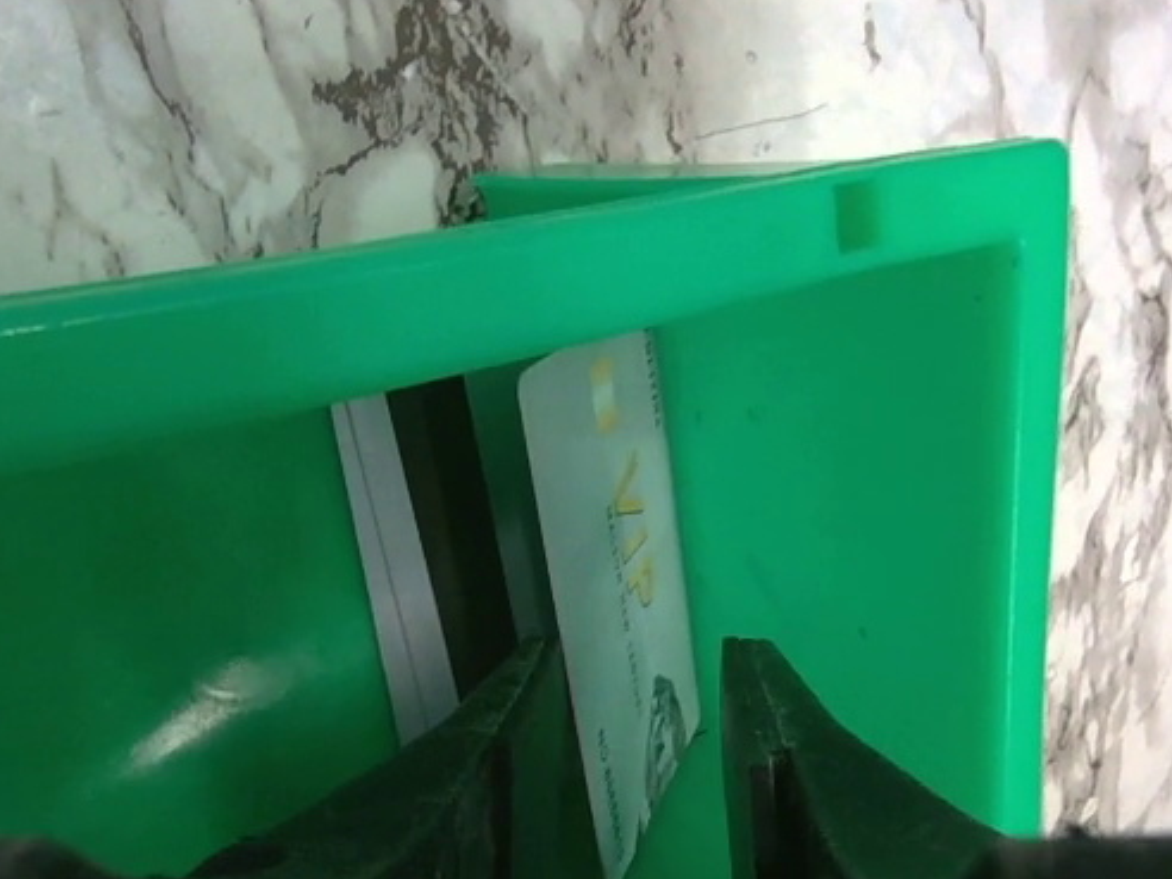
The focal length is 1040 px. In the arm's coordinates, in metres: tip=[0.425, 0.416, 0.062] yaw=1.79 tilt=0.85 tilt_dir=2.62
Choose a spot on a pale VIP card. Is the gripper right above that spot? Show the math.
Pale VIP card: at (591, 406)
Going straight down, the gripper lands at: (517, 583)
Error right in the image ≈ 0.010 m
Error up in the image ≈ 0.031 m
Image right, in the arm's axes = (cos(yaw), sin(yaw)) = (cos(1.79), sin(1.79)) = (-0.217, 0.976)
Image up, in the arm's axes = (-sin(yaw), cos(yaw)) = (-0.976, -0.217)
Move = error right · image right + error up · image up = 0.010 · (-0.217, 0.976) + 0.031 · (-0.976, -0.217) = (-0.032, 0.003) m
Target = tip + move = (0.425, 0.416) + (-0.032, 0.003) = (0.393, 0.419) m
Length of the move = √((-0.032)² + 0.003²) = 0.032 m
Lined up (within 0.02 m)? 0.032 ≥ 0.02, so no
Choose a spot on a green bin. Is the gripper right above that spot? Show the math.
Green bin: at (22, 608)
Going straight down, the gripper lands at: (517, 583)
Error right in the image ≈ -0.071 m
Error up in the image ≈ 0.012 m, after correcting for the viewing angle (in raw pixels, the point is below the landing spot)
Image right, in the arm's axes = (cos(yaw), sin(yaw)) = (cos(1.79), sin(1.79)) = (-0.217, 0.976)
Image up, in the arm's axes = (-sin(yaw), cos(yaw)) = (-0.976, -0.217)
Move = error right · image right + error up · image up = -0.071 · (-0.217, 0.976) + 0.012 · (-0.976, -0.217) = (0.004, -0.072) m
Target = tip + move = (0.425, 0.416) + (0.004, -0.072) = (0.429, 0.344) m
Length of the move = √(0.004² + (-0.072)²) = 0.072 m
Lined up (within 0.02 m)? 0.072 ≥ 0.02, so no
